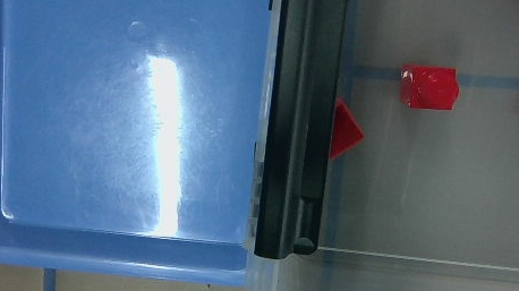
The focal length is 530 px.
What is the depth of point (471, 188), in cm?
44.1
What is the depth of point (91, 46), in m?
0.425
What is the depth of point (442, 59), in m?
0.425
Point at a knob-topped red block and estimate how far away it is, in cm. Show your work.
Position in the image: (428, 86)
Opposite edges: (429, 108), (431, 66)
Size in the image = sqrt((431 - 429)^2 + (108 - 66)^2) = 42 px
Physical size: about 3.2 cm
Distance = focal length * physical size / size in the image = 530 * 3.2 / 42 = 40.4 cm
